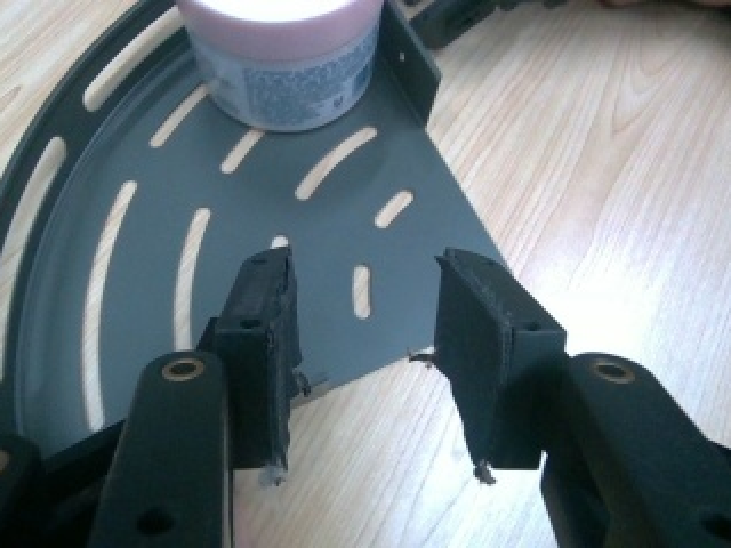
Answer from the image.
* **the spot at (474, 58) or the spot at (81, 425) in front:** The spot at (81, 425).
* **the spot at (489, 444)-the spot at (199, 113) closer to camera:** The spot at (489, 444).
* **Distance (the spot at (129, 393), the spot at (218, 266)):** 2.6 inches.
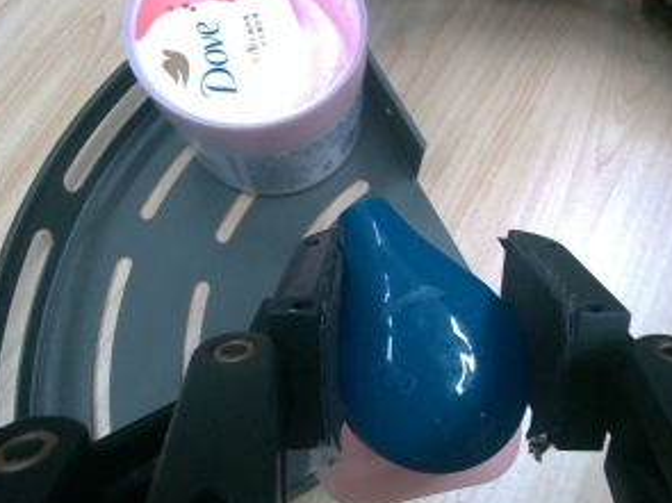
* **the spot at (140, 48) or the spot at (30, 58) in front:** The spot at (140, 48).
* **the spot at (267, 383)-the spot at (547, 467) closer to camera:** The spot at (267, 383).
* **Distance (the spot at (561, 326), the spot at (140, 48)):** 7.4 inches.
